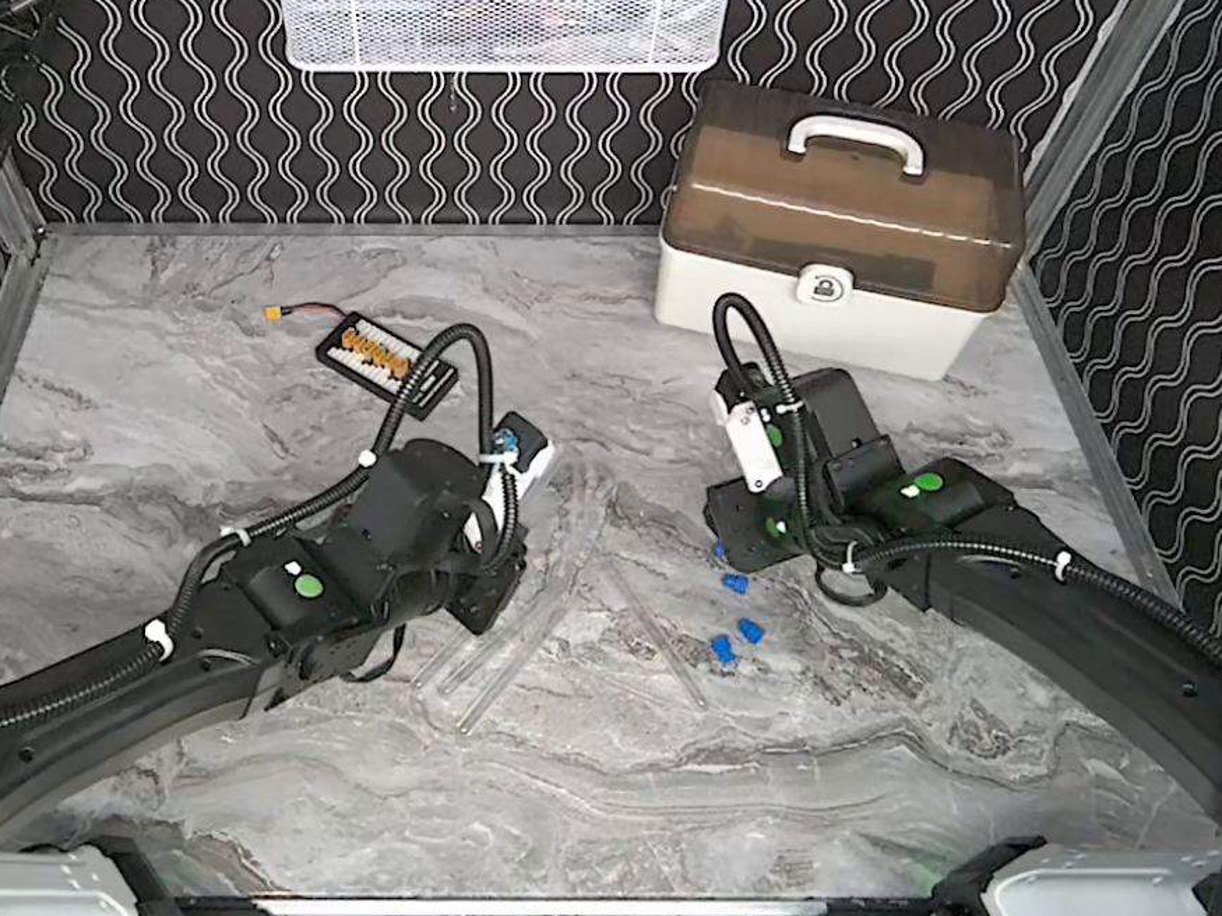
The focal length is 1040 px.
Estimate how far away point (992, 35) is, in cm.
107.3
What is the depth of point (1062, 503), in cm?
100.9
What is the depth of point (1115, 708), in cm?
50.2
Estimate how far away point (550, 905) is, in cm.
79.4
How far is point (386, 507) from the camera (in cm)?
60.5
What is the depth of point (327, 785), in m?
0.847
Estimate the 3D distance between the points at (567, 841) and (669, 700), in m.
0.145
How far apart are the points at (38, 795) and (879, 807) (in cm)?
65.8
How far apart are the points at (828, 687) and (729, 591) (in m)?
0.114
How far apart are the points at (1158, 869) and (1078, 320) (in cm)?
74.8
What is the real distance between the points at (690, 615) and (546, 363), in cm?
30.6
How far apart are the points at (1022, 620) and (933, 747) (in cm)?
38.6
